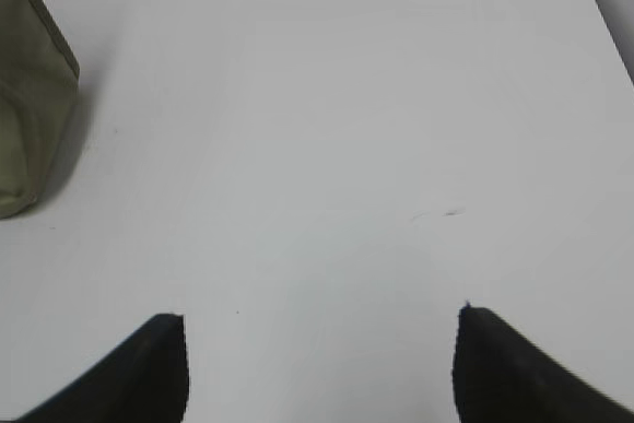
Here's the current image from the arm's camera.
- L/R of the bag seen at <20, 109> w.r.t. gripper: left
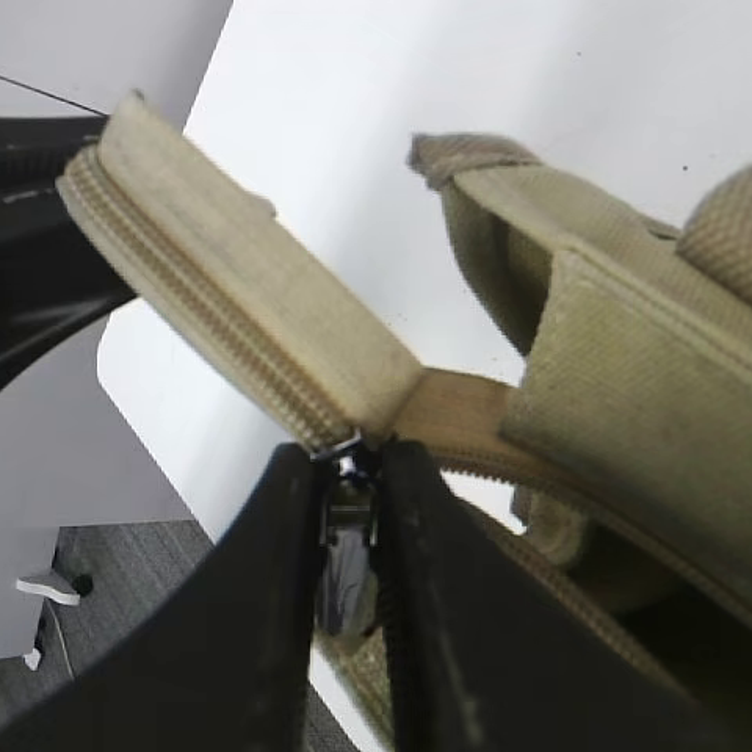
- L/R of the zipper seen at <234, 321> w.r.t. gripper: left
